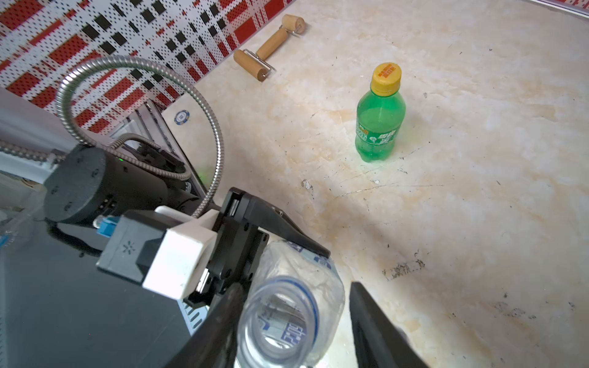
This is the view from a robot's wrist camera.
The point at x=327, y=216 or the point at x=244, y=324: which one is farther away from the camera? Reply in plain English.
Answer:
The point at x=327, y=216.
Depth reading at the point at x=506, y=345? Reply in plain English.
Answer:
The depth is 9.7 in.
Is the point at x=497, y=215 or the point at x=435, y=39 the nearer one? Reply in plain English.
Answer:
The point at x=497, y=215, I think.
Judging from the image, how far is the point at x=327, y=216 from the point at x=435, y=39? Reply in plain English.
Answer:
Looks like 16.2 in.
How far does the point at x=61, y=350 sit from the point at x=506, y=345? Reply in plain English.
Answer:
About 27.0 in apart.
